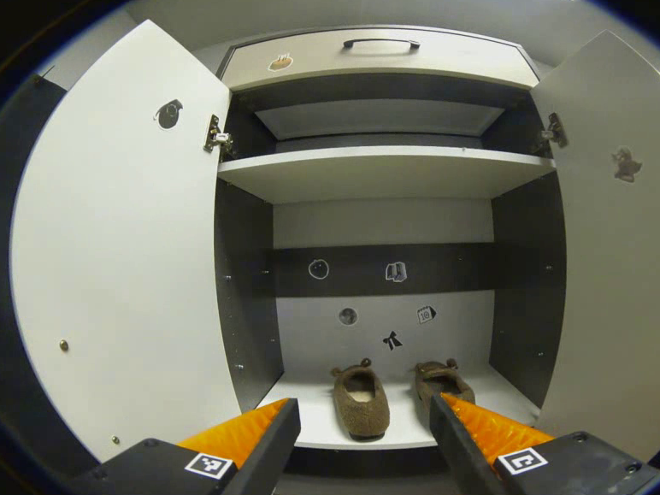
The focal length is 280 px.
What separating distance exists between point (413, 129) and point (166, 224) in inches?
21.10

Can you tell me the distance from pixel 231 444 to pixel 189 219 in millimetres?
271

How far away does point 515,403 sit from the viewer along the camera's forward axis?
0.316 metres

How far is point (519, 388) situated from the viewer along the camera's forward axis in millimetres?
345

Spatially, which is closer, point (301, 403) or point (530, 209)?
point (530, 209)

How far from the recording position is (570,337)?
0.747 ft

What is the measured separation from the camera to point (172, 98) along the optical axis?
22.3 centimetres

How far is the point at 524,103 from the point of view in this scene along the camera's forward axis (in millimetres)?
311

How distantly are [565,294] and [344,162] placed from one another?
36.6 cm

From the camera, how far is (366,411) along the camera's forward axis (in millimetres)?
313

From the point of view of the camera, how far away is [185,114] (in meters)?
0.256

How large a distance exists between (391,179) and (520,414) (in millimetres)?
498

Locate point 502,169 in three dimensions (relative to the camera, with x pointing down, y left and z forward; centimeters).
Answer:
(-13.9, -24.9, 33.3)

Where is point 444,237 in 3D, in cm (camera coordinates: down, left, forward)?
(-2.9, -24.8, 55.8)

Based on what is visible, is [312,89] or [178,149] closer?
[178,149]

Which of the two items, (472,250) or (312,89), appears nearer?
(312,89)

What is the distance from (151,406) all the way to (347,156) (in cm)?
38.2

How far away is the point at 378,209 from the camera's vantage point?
58.1 cm

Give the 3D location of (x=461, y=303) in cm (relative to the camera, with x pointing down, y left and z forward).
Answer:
(13.6, -28.9, 54.2)

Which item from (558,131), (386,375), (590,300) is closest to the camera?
(590,300)

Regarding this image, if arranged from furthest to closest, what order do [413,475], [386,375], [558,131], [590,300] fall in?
1. [386,375]
2. [413,475]
3. [558,131]
4. [590,300]

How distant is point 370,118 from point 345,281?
0.396 m

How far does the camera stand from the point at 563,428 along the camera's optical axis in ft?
0.567
